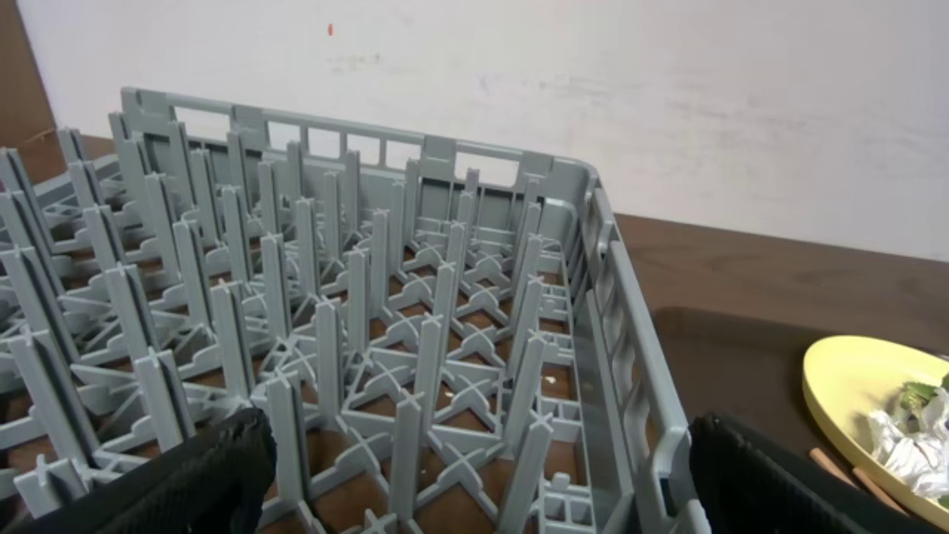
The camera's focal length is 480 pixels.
* **fingertip distance (the yellow plate located at (857, 368)) (inches):** 17
